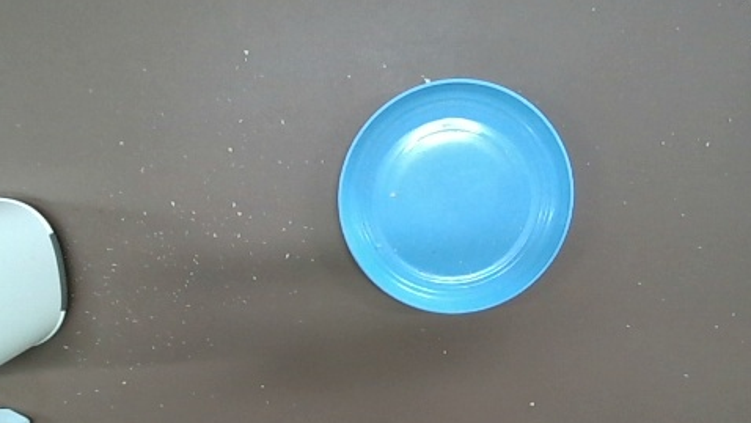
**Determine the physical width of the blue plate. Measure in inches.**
7.7 inches.

